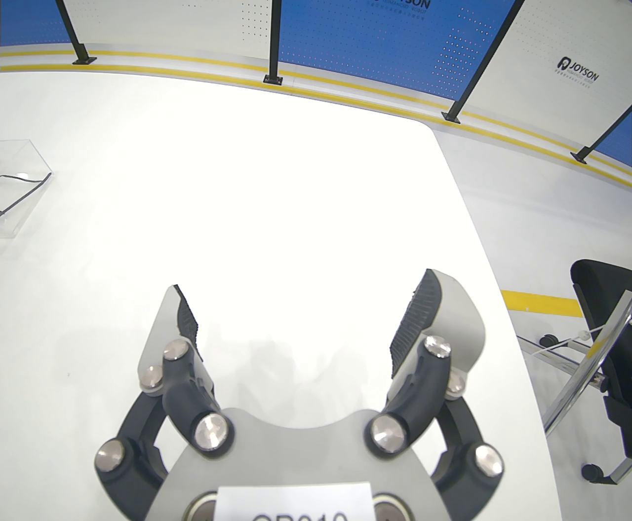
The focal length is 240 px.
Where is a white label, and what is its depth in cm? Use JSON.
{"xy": [345, 502], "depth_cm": 4.7}
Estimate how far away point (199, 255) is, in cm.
22.9
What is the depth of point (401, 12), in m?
1.36
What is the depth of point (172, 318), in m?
0.09
